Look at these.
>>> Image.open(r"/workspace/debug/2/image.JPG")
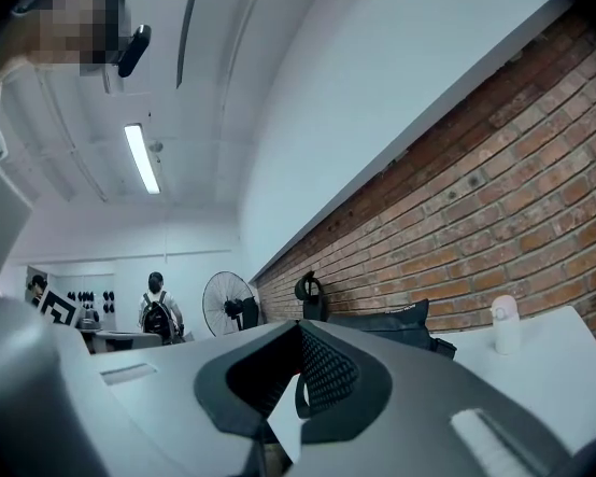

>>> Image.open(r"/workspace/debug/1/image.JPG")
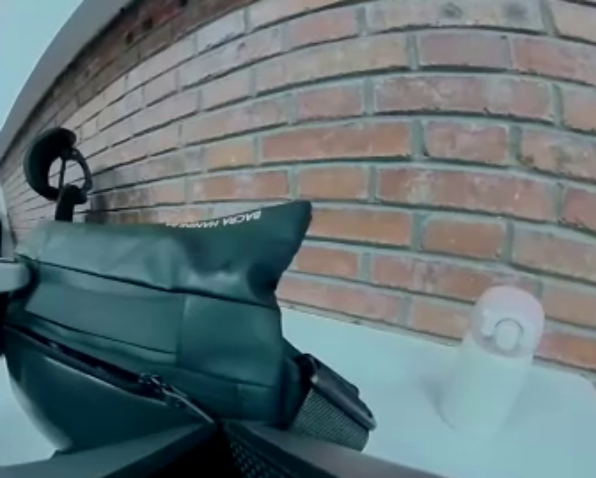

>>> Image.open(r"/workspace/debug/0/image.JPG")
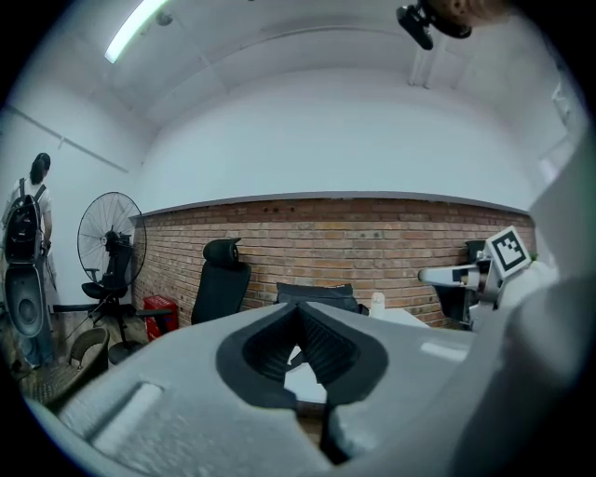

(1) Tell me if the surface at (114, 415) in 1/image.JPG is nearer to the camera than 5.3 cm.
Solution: no
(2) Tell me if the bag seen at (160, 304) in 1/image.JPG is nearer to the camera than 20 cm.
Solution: yes
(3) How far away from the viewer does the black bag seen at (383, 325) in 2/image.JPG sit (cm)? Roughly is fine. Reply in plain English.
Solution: Approximately 34 cm.
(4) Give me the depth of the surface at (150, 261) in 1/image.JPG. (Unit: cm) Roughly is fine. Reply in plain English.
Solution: Maybe 15 cm.
